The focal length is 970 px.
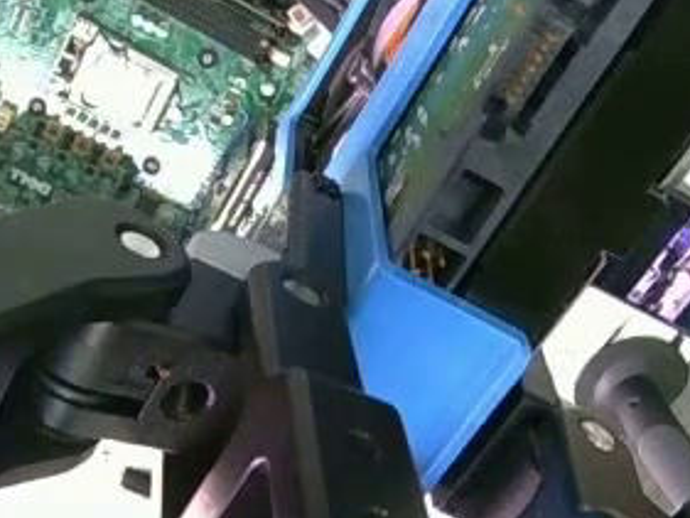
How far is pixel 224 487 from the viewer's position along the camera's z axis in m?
0.098

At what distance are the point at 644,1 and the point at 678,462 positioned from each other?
0.556 meters

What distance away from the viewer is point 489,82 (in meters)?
0.130

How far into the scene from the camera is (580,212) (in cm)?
12.9

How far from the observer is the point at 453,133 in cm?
13.6

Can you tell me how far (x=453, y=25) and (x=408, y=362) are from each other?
0.060 meters

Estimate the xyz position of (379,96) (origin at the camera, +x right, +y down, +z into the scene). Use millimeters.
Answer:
(6, -28, 174)

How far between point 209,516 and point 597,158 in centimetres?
6.6

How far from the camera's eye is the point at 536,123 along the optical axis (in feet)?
0.415

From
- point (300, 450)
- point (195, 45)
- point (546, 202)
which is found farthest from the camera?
point (195, 45)

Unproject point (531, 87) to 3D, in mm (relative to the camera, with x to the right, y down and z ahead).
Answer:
(24, -22, 126)

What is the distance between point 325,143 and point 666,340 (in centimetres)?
52.8

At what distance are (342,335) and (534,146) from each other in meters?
0.037

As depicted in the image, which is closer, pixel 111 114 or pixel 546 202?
pixel 546 202

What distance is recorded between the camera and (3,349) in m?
0.095

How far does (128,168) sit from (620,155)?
19.69 inches

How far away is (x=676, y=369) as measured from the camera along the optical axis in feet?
2.241

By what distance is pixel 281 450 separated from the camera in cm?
8.9

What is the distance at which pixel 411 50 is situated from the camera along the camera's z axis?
0.560ft

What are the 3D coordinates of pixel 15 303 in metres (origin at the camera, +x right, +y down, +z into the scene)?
(-0.031, 0.004, 0.091)

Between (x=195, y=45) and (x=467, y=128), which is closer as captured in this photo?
(x=467, y=128)

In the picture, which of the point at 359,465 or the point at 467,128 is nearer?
the point at 359,465

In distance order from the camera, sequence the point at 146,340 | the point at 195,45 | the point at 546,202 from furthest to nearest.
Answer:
1. the point at 195,45
2. the point at 546,202
3. the point at 146,340
